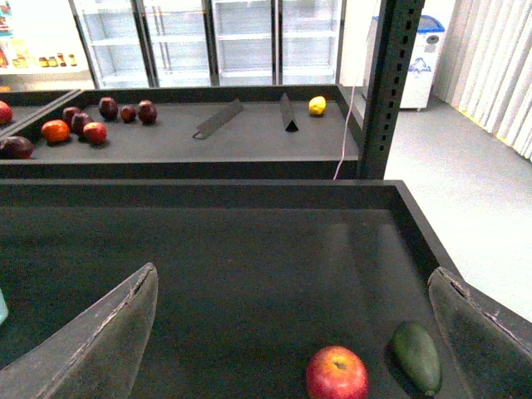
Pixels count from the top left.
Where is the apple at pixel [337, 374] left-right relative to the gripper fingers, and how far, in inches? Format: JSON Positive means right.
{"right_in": 3.1}
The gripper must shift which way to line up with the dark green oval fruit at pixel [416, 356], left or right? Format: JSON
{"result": "right"}
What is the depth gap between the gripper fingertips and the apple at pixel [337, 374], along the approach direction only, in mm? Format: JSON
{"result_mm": 172}
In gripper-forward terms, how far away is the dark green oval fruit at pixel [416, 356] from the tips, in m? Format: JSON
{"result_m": 0.210}
